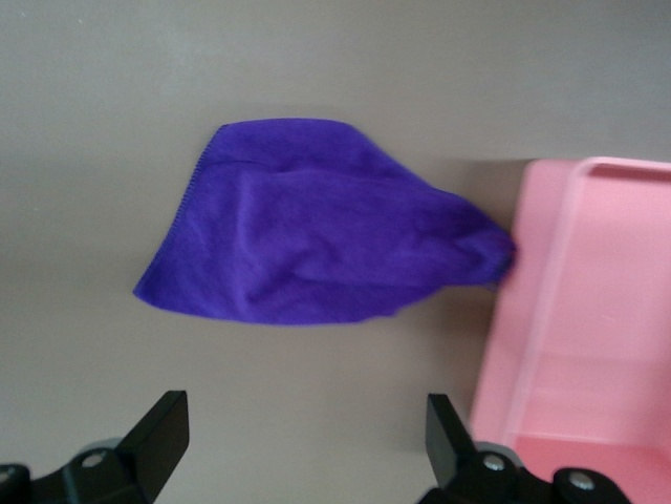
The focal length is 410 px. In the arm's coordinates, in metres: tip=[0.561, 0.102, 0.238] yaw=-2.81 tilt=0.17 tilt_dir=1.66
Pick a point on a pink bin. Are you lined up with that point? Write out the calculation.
Pink bin: at (587, 315)
Where the gripper would land: (334, 246)
Gap right in the picture ≈ 0.255 m
Gap up in the picture ≈ -0.072 m
Picture right, in the arm's axes = (cos(yaw), sin(yaw)) = (cos(-2.81), sin(-2.81)) = (-0.946, -0.326)
Picture up, in the arm's axes = (-sin(yaw), cos(yaw)) = (0.326, -0.946)
Move = gap right · picture right + gap up · picture up = 0.255 · (-0.946, -0.326) + (-0.072) · (0.326, -0.946) = (-0.265, -0.015) m
New position = tip + move = (0.561, 0.102) + (-0.265, -0.015) = (0.296, 0.087) m
Distance to move = √((-0.265)² + (-0.015)²) = 0.265 m
Lined up (within 0.02 m)? 0.265 ≥ 0.02, so no
